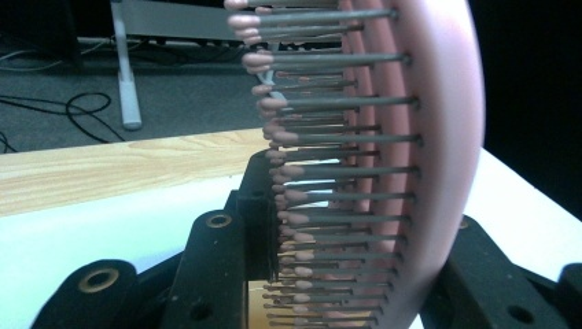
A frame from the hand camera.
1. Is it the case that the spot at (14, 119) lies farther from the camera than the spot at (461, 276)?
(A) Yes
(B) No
A
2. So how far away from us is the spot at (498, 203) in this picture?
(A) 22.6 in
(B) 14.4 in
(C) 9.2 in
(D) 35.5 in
B
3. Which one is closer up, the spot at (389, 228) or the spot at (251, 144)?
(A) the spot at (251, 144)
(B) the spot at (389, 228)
B
